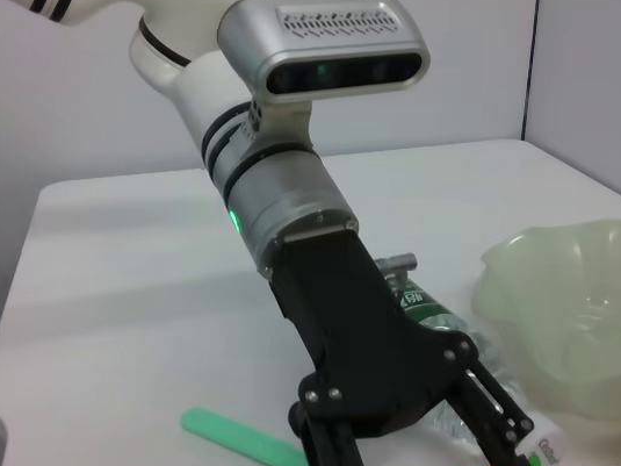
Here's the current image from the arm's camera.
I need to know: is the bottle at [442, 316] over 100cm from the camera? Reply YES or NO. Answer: NO
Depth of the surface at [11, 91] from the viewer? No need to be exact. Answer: 77cm
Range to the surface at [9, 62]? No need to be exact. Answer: 76cm
